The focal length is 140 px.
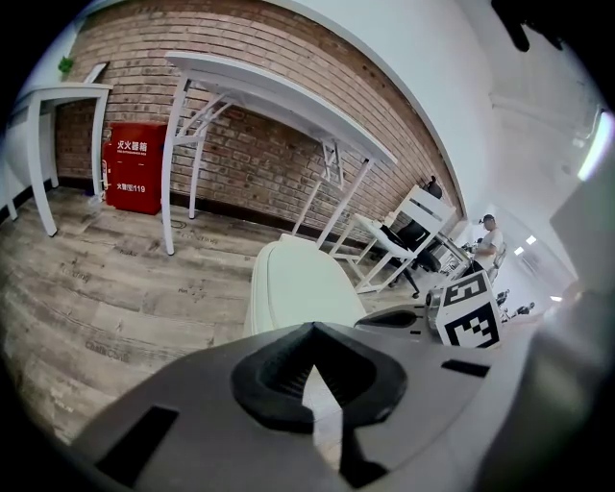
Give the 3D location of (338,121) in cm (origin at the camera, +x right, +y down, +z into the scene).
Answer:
(8.7, -37.0, 34.0)

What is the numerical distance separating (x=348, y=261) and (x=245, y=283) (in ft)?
2.618

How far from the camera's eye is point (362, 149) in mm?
465

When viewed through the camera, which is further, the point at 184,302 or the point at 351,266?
the point at 351,266

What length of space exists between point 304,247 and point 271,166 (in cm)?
76.1

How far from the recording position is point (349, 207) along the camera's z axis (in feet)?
4.075

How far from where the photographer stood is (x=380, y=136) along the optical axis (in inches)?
34.73

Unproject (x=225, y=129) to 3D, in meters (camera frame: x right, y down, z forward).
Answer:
(-0.483, -0.685, 0.627)

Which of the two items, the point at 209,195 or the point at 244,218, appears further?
the point at 244,218

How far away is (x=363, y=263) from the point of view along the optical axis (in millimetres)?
1381

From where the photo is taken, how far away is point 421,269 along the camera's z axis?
234.6 cm

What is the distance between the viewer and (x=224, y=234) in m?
0.808

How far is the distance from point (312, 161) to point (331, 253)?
0.662 m

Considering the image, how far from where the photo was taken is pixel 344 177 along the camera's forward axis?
1043 millimetres

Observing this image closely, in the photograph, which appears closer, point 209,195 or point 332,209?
point 209,195

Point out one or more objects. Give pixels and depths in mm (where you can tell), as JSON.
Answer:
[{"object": "brick wall", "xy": [260, 144], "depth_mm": 749}, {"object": "red box", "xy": [135, 167]}]

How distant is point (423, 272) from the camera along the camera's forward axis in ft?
7.517

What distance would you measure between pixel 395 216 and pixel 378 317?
3.183 feet
